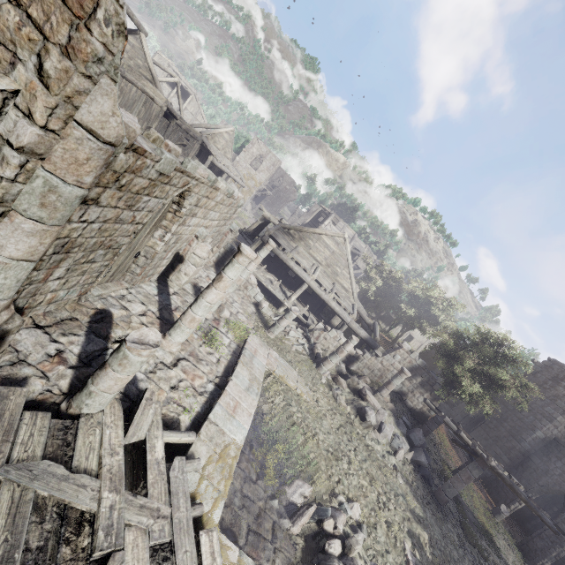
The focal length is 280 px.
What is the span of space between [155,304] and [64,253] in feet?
15.7

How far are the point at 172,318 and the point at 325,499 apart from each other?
794cm

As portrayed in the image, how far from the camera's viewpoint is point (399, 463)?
1312 cm

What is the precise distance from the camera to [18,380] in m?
5.15

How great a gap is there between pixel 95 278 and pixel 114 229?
1.86 metres

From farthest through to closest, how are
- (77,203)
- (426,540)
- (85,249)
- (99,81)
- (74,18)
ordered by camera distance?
(426,540), (85,249), (77,203), (99,81), (74,18)

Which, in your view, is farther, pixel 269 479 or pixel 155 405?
pixel 269 479

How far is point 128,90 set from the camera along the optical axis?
18875 millimetres

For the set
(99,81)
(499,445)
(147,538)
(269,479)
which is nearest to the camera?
(99,81)

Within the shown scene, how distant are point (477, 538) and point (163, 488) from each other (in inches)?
669

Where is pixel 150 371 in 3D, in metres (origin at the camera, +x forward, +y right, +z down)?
(7.54, -3.52, 2.37)

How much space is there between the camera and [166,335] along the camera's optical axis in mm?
8609

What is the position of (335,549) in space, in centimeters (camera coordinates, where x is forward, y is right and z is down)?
(738, 140, 698)

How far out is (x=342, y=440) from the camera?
12039mm

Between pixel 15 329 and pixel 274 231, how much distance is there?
16964 mm

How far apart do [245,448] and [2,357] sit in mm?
6269

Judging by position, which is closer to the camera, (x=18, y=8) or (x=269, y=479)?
(x=18, y=8)

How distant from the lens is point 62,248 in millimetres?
5379

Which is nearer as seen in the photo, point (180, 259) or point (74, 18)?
point (74, 18)

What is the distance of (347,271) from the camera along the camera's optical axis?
2197 centimetres

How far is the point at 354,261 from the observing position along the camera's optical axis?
41531 millimetres

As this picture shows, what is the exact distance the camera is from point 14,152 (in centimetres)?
298

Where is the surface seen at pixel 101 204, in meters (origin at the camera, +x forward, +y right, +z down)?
(5.28, -3.39, -1.46)
